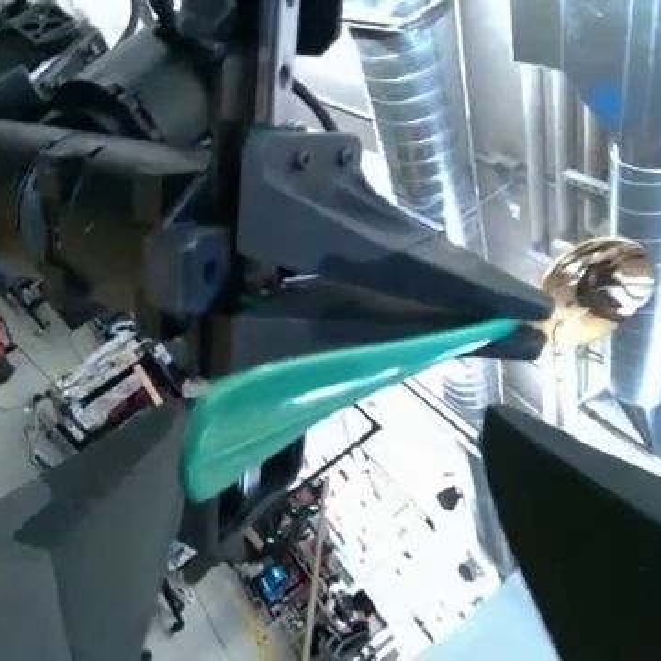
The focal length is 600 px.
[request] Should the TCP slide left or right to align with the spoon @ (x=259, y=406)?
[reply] My answer: left.
